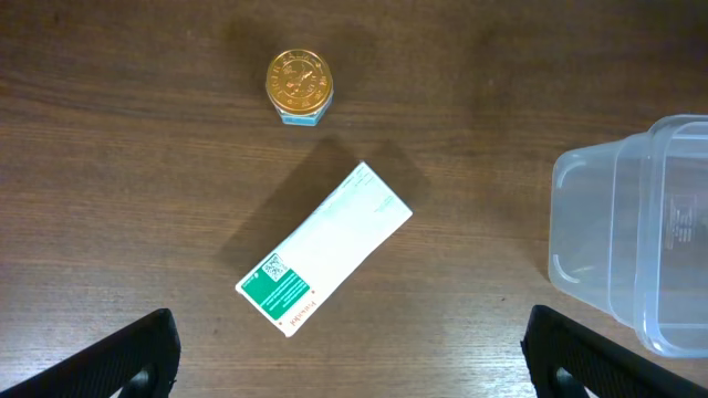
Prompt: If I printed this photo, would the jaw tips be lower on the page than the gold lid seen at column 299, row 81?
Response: Yes

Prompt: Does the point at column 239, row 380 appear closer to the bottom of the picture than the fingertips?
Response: Yes

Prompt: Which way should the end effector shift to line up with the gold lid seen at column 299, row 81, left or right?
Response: Left

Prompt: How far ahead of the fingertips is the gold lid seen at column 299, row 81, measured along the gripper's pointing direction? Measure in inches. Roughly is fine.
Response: 6 in

